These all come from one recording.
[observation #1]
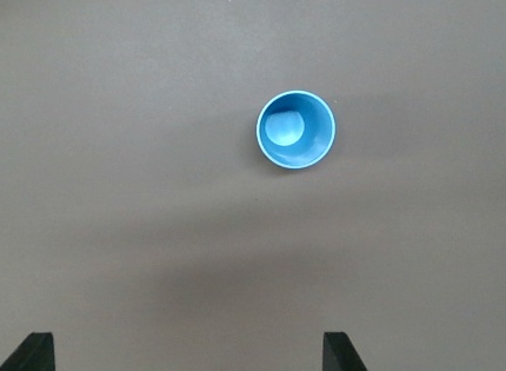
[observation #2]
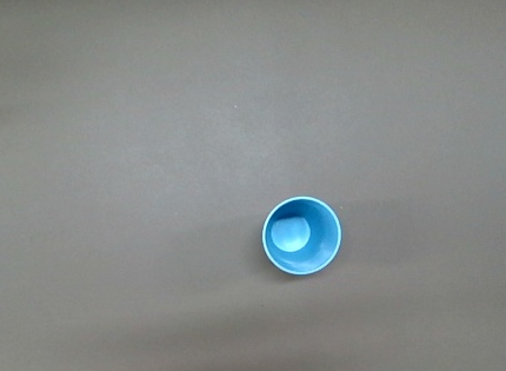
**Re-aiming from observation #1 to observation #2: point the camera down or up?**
Up

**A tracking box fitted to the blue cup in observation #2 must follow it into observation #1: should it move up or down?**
Up

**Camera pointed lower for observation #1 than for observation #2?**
Yes

